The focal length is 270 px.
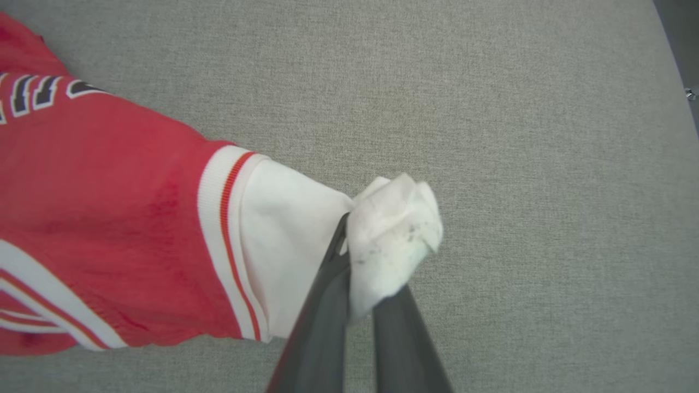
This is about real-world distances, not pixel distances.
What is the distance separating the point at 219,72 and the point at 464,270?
0.630ft

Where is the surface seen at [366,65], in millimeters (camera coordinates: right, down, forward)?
(12, -84, 175)

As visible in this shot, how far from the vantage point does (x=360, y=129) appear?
166mm

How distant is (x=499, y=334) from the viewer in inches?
6.06

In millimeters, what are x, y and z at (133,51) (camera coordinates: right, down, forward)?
(-137, -93, 167)

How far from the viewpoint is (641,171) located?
0.181m

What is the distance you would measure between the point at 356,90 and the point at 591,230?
17.6cm

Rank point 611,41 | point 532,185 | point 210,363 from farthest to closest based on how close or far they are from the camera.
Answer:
1. point 611,41
2. point 532,185
3. point 210,363

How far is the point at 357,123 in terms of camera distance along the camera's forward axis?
0.166 metres

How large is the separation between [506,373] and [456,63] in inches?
7.75

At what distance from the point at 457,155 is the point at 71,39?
0.264 meters

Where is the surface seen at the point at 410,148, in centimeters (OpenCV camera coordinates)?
(3.9, -2.9, 16.6)

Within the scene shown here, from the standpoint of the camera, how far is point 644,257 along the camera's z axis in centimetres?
16.9

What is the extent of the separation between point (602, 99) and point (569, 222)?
3.94 inches

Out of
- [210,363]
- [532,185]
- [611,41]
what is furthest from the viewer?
[611,41]

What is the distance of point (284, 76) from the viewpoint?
0.169m

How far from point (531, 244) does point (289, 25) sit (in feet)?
0.686

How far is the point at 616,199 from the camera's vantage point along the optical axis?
17.4 cm

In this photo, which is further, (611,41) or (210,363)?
(611,41)

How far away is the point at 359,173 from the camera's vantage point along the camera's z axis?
161mm

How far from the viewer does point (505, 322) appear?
155 millimetres

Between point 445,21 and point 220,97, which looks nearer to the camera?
point 220,97
